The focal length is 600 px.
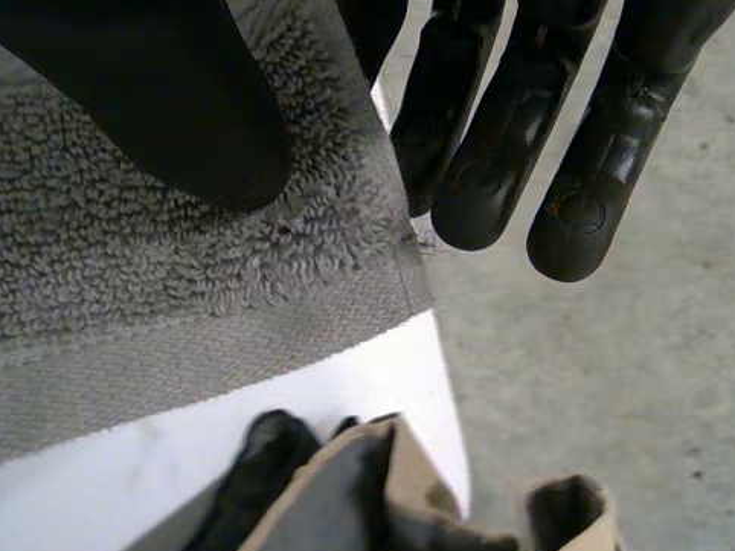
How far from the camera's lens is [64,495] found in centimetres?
19.8

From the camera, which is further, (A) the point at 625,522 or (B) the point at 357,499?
(A) the point at 625,522

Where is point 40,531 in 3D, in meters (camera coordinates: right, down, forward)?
(-0.101, 0.079, 0.188)

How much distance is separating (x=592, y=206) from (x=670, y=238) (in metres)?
0.453

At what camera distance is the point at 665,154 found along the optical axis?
19.49 inches

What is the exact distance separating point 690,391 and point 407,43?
0.407 metres

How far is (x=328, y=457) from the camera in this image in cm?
23.3

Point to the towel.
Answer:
[84,254]

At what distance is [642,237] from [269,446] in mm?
384

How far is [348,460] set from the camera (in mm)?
239

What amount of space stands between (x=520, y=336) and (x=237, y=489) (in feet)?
1.213

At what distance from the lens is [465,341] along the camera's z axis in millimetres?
592

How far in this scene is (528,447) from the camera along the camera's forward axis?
1.925 ft

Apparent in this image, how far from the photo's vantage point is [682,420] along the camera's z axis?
52.8 centimetres

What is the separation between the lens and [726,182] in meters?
0.482

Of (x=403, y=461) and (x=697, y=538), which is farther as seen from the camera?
(x=697, y=538)

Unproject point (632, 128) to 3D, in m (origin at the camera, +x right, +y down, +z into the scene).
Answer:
(0.050, -0.028, 0.111)

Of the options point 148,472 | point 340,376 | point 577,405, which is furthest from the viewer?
point 577,405
